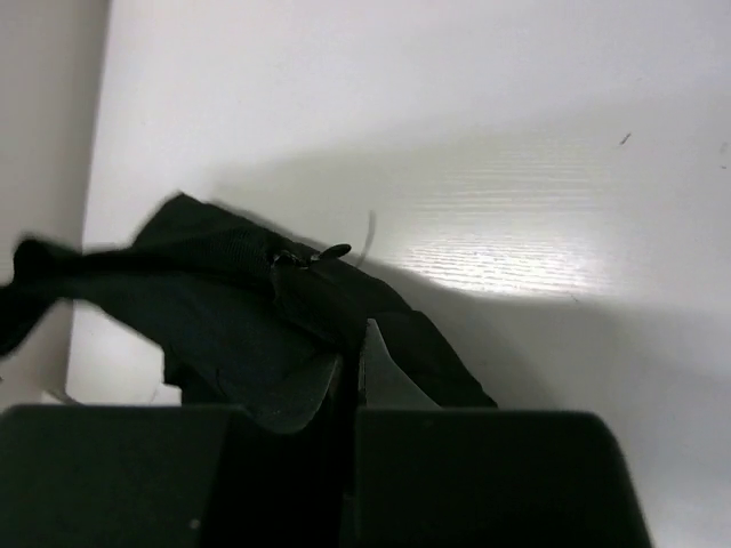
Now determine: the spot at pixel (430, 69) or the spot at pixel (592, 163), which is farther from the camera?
The spot at pixel (430, 69) lies farther out.

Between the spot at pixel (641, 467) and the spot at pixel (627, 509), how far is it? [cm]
The distance is about 26.2 cm.

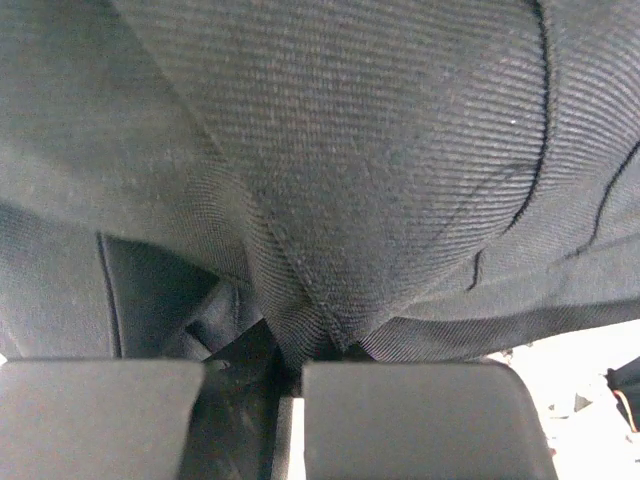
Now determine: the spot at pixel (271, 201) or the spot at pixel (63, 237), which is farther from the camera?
The spot at pixel (63, 237) lies farther out.

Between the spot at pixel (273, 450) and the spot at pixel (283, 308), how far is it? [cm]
The distance is about 3.5 cm.

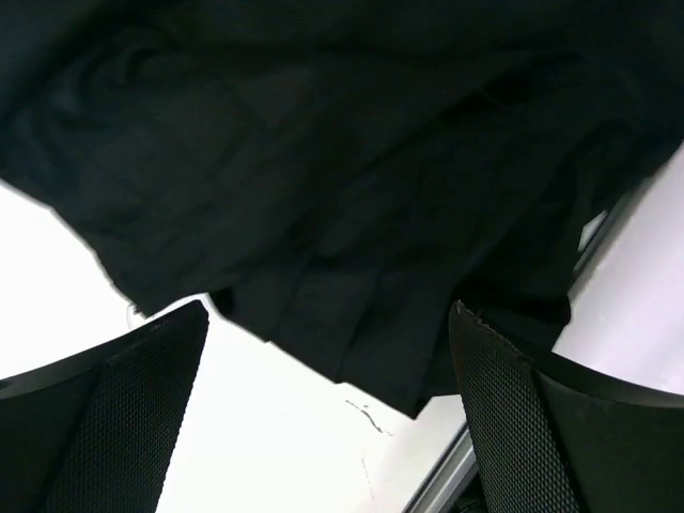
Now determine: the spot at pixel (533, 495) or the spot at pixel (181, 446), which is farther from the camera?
The spot at pixel (181, 446) lies farther out.

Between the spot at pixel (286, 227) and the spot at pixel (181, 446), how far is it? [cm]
The distance is about 24.0 cm.

